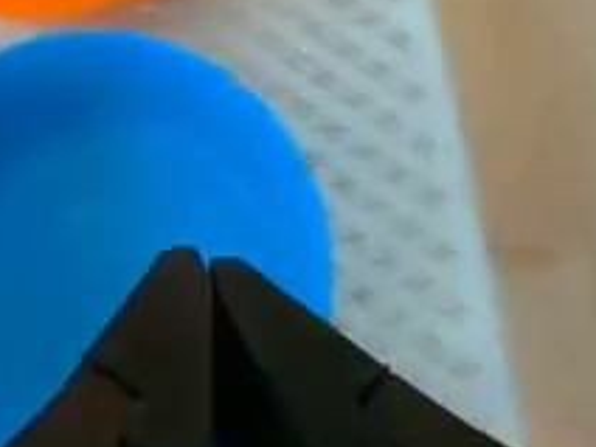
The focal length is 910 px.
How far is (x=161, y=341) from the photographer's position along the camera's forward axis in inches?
3.19

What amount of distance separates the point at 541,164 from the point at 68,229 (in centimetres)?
22.9

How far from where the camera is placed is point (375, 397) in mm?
75

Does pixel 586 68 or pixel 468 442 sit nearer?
pixel 468 442

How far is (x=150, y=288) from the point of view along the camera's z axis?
0.095m

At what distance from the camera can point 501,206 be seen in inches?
16.07

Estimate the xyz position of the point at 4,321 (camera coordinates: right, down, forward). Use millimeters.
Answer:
(-83, 28, 250)

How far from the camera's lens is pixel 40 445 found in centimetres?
6.2

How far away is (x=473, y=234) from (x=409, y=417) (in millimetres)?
204

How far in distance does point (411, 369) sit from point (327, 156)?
64mm

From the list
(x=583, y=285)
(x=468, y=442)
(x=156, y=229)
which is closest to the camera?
(x=468, y=442)

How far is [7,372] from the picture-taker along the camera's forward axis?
247 millimetres

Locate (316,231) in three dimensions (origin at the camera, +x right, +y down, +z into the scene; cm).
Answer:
(0.3, 0.2, 22.1)

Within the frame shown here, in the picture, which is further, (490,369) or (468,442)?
(490,369)

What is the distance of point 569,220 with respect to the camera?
0.408m

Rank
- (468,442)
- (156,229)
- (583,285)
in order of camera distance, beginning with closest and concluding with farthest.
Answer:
1. (468,442)
2. (156,229)
3. (583,285)

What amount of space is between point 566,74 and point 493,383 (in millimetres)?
192

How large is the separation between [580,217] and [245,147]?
212 millimetres

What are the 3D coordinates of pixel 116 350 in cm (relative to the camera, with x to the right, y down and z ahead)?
(-1.6, 1.1, 7.9)

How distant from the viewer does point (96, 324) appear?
0.254 meters

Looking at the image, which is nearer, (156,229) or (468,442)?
(468,442)

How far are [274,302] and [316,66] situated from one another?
0.191 m

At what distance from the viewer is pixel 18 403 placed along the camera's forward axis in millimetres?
243
